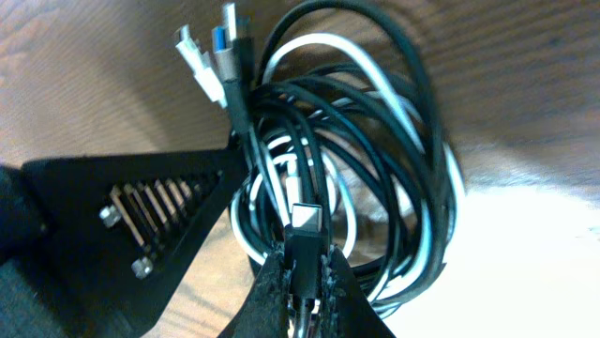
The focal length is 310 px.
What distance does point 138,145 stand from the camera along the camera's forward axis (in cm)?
21.8

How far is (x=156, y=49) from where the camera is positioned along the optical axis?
182 millimetres

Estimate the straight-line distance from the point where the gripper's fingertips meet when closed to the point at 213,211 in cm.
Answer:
5.3

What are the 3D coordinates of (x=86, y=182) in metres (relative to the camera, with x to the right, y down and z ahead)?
(-0.064, 0.005, 0.091)

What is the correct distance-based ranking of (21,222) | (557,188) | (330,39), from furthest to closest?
1. (330,39)
2. (557,188)
3. (21,222)

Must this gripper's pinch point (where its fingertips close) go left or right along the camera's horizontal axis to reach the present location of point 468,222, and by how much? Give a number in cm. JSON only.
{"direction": "right", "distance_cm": 6.5}

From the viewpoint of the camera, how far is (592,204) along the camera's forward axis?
94 mm

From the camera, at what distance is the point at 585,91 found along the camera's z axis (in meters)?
0.089

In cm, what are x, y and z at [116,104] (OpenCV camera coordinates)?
(-13.2, -4.6, 22.0)

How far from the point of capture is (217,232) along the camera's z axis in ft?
0.640

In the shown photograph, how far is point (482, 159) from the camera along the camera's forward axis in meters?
0.107

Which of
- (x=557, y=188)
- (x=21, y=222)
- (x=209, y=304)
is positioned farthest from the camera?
(x=209, y=304)

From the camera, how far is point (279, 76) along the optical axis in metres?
0.142

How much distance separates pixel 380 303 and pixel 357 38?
109 millimetres

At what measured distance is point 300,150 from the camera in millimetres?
120

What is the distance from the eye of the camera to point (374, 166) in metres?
0.116

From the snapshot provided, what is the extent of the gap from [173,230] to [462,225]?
110 mm

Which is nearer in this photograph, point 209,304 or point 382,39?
point 382,39

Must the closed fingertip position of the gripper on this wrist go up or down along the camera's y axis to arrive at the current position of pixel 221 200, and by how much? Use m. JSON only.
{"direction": "up", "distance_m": 0.020}

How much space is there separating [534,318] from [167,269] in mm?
136

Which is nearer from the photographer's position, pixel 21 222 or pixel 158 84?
pixel 21 222

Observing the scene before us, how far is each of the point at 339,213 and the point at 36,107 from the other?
12.91 inches

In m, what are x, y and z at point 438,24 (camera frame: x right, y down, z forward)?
(0.048, -0.049, 0.104)

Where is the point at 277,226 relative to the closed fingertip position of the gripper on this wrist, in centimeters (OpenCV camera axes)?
(-1.0, -0.4, 6.5)

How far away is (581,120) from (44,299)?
0.159 metres

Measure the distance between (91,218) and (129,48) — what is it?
148 millimetres

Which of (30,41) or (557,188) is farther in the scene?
(30,41)
